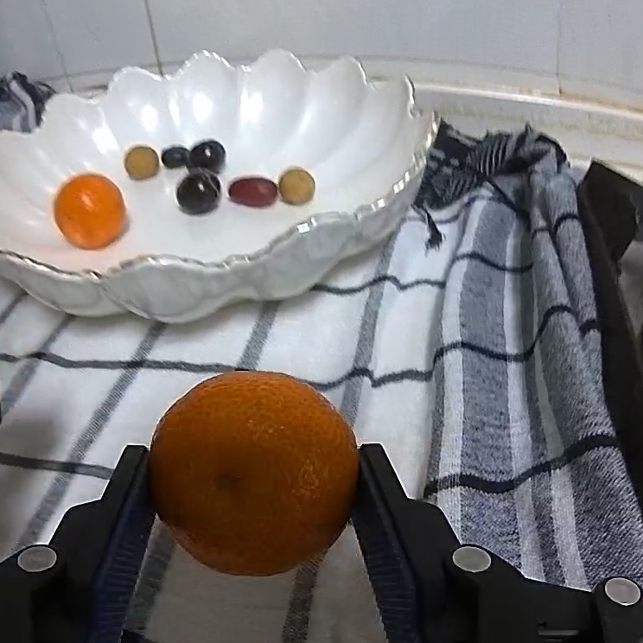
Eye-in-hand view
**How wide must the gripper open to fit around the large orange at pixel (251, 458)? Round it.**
4 centimetres or so.

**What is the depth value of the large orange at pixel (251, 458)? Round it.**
10 centimetres from the camera.

